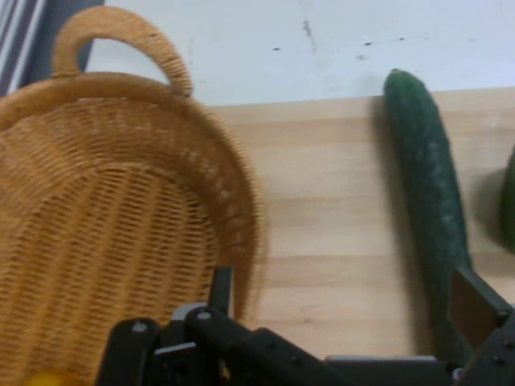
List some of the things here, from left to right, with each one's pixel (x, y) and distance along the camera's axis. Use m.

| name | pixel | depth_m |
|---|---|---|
| brown wicker basket | [121, 196] | 0.405 |
| dark green vegetable | [421, 144] | 0.346 |

